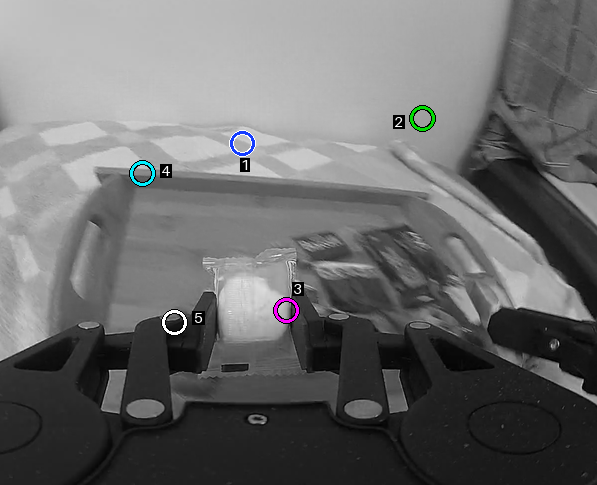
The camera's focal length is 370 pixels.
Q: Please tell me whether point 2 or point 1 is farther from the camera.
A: Point 2
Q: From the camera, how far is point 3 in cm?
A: 14.2 cm
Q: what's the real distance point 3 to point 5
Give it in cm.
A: 5.0 cm
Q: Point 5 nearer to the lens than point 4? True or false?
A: True
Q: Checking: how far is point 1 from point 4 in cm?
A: 21.4 cm
